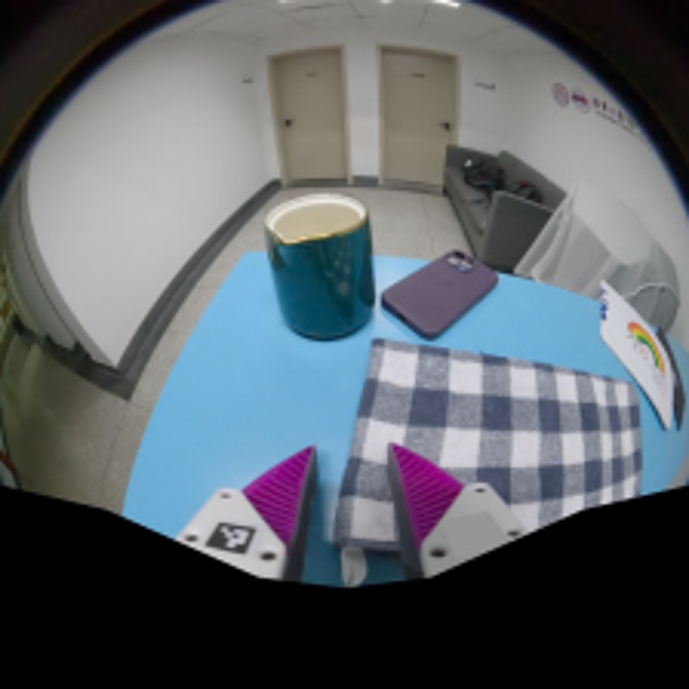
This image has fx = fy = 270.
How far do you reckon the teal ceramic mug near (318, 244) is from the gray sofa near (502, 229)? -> 167 cm or so.
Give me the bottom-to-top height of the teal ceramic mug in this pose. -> It's 12 cm tall.
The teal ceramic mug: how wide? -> Approximately 8 cm.
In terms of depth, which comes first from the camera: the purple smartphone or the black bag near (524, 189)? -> That would be the purple smartphone.
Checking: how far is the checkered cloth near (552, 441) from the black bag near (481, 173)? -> Around 263 cm, point to point.
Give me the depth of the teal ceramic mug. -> 19 cm or so.
